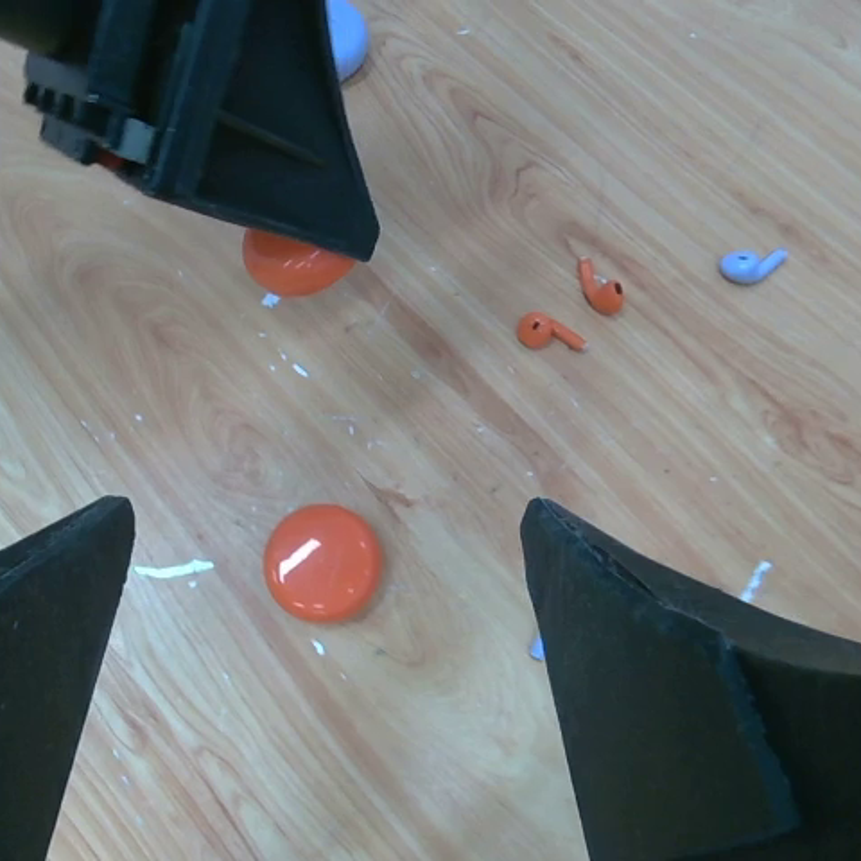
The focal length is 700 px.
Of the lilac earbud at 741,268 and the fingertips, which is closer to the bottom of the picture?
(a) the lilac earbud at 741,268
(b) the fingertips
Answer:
b
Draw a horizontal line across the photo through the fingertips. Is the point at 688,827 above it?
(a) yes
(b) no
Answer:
b
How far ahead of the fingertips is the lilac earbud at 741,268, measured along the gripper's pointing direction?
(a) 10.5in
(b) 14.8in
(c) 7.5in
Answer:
c
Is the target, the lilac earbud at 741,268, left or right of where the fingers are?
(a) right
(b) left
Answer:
a
